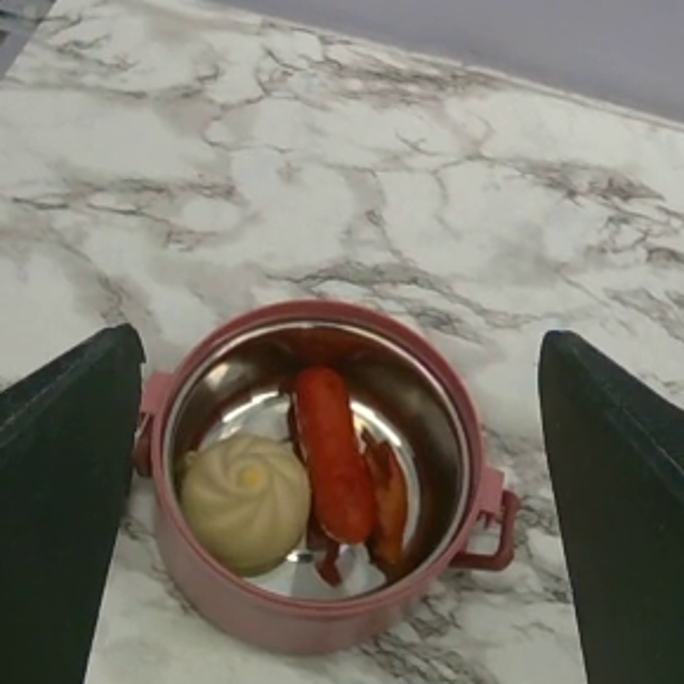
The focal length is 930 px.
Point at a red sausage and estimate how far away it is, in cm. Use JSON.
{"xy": [343, 501], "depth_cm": 41.4}
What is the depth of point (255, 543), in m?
0.400
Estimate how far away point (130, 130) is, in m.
0.576
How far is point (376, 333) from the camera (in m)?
0.447
